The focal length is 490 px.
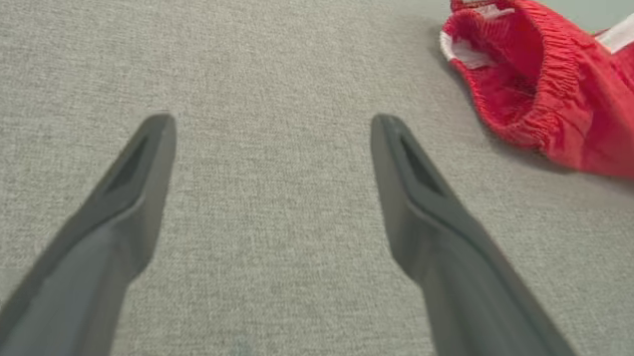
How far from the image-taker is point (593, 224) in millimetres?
286

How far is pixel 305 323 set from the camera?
7.01 inches

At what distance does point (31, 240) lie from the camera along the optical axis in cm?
14.9

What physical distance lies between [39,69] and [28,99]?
0.017 meters

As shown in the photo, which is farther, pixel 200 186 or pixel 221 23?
pixel 221 23

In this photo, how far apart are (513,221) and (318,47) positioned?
13.6 centimetres

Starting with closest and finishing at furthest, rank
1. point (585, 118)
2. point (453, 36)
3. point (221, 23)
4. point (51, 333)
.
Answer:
1. point (51, 333)
2. point (221, 23)
3. point (585, 118)
4. point (453, 36)

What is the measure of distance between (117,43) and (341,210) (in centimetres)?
12.6

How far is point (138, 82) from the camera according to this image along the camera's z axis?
0.202m

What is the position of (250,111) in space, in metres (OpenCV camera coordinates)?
(-0.030, -0.031, 0.221)

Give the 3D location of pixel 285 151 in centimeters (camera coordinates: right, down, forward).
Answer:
(-1.4, -1.2, 21.6)

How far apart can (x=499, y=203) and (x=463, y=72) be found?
94mm

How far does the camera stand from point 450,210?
3.23 inches

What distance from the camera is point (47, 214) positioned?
15.5 cm

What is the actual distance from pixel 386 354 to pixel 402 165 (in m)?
0.116

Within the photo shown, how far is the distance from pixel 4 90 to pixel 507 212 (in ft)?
0.775

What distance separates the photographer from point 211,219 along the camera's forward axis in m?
0.182

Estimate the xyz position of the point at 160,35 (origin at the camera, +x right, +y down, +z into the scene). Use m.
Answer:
(-0.077, -0.070, 0.226)

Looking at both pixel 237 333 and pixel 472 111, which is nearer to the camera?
pixel 237 333

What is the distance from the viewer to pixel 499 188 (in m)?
0.268

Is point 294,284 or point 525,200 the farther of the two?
point 525,200

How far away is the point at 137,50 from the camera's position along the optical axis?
0.214m

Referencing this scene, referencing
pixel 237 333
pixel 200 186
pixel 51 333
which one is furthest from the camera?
pixel 200 186
